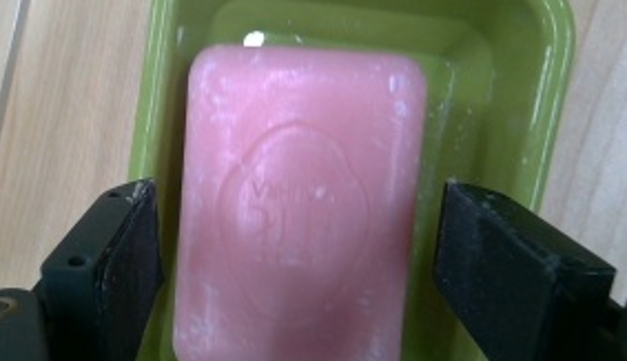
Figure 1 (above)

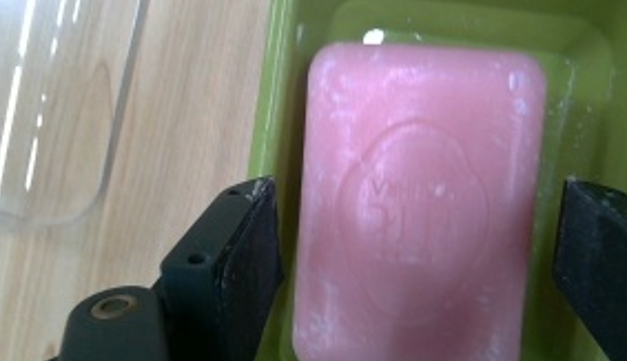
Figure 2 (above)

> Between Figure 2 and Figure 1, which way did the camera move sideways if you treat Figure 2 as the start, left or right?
right
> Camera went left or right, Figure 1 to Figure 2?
left
